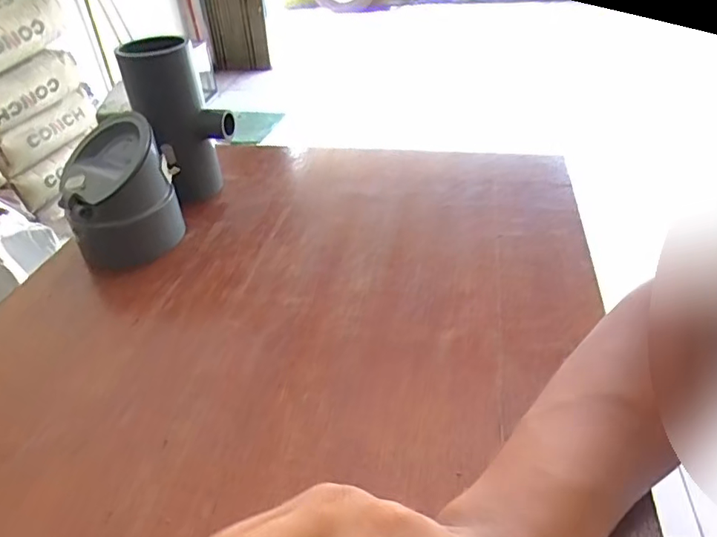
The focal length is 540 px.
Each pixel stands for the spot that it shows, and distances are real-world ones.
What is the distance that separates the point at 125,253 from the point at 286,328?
7.10 inches

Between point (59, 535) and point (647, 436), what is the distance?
1.005 feet

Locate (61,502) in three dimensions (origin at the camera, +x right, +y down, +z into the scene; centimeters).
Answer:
(-16.6, 13.1, 30.3)

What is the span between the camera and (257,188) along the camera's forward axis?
0.584 metres

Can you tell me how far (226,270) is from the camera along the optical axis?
474 mm

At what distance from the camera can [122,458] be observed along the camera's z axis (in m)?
0.326

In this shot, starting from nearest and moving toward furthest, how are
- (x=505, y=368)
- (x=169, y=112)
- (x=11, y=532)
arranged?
(x=11, y=532) → (x=505, y=368) → (x=169, y=112)

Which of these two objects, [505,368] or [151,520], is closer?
[151,520]

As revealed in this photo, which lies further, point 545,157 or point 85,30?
point 85,30

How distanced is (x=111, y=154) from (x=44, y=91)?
1081 millimetres

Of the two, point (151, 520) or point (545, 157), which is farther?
point (545, 157)

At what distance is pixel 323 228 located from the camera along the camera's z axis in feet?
1.700

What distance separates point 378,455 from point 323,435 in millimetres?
36

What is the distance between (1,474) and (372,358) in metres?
0.234

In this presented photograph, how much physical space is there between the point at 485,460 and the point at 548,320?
0.138m

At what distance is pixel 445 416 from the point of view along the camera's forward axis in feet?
1.096

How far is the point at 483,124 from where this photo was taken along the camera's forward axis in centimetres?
57.5

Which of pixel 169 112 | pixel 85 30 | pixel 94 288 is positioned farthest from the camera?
pixel 85 30

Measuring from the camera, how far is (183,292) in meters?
0.459

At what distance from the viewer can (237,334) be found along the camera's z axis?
0.408 meters

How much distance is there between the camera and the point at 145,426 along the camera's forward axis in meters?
0.346

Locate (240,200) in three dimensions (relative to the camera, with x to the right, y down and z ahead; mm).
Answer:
(-124, -71, 571)

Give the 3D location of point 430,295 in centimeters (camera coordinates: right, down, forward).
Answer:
(5.7, 2.1, 42.7)
